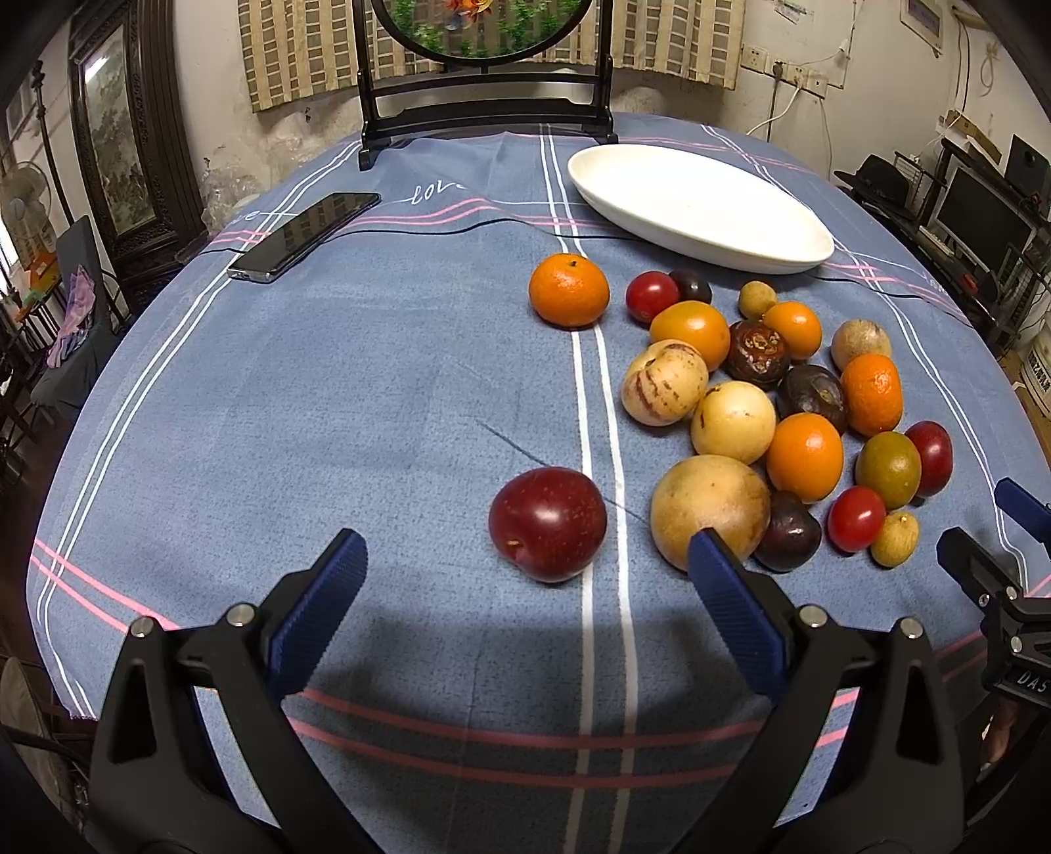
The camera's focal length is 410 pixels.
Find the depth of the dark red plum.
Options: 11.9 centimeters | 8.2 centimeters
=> 11.9 centimeters
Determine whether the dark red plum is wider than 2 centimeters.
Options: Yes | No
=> Yes
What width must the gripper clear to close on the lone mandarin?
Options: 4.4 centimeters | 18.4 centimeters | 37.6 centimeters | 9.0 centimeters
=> 4.4 centimeters
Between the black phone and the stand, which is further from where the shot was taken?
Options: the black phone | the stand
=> the stand
